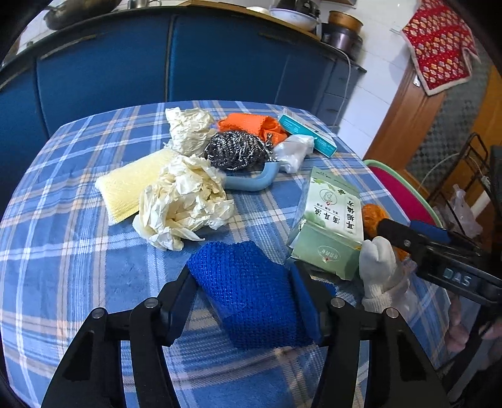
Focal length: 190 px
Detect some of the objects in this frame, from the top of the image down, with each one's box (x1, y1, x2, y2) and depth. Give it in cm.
1. crumpled white paper: [165, 107, 216, 156]; 15.9 cm
2. teal and white box: [278, 108, 337, 158]; 22.9 cm
3. orange cloth: [218, 113, 287, 146]; 19.5 cm
4. crumpled white plastic bag: [273, 135, 314, 174]; 19.7 cm
5. yellow sponge: [95, 148, 174, 225]; 13.2 cm
6. crumpled white paper: [132, 152, 234, 251]; 11.3 cm
7. light blue plastic handle: [224, 162, 280, 191]; 17.2 cm
8. green medicine box: [287, 167, 364, 280]; 13.1 cm
9. orange mesh scrubber: [361, 203, 408, 261]; 15.2 cm

